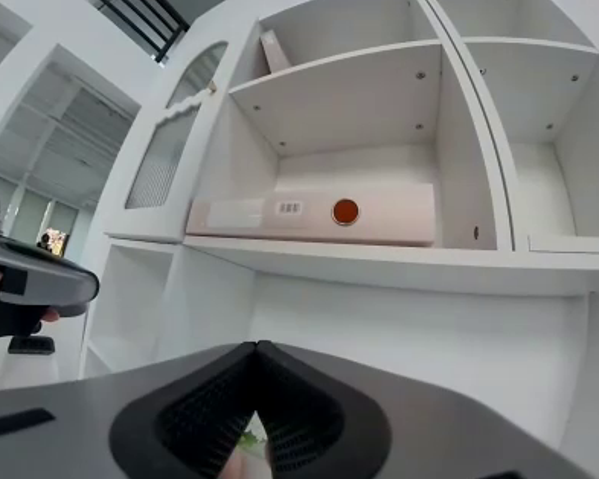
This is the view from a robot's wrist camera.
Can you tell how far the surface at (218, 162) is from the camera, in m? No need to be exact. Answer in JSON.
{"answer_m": 0.38}
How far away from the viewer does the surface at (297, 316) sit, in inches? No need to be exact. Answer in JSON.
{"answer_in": 18}
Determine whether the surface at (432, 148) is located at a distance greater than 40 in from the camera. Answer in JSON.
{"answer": false}
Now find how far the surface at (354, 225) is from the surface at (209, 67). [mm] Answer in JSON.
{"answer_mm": 530}
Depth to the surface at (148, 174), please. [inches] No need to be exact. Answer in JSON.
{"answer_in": 16}
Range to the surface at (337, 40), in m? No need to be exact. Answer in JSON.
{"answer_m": 0.50}
